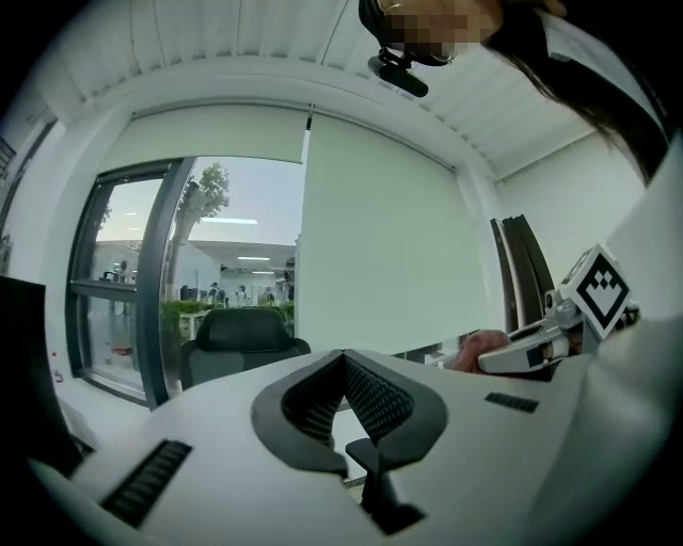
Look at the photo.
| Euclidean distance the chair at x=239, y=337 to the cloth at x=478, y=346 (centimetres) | 70.7 |
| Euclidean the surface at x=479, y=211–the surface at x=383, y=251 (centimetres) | 129.2 |
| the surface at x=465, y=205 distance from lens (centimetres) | 140.7 |
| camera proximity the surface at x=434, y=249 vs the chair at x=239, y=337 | chair at x=239, y=337 |
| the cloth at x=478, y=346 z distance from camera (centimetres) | 16.4 |
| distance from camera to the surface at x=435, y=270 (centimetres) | 109.0 |
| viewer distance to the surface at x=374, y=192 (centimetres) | 102.8 |
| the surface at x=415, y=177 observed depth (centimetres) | 121.0 |
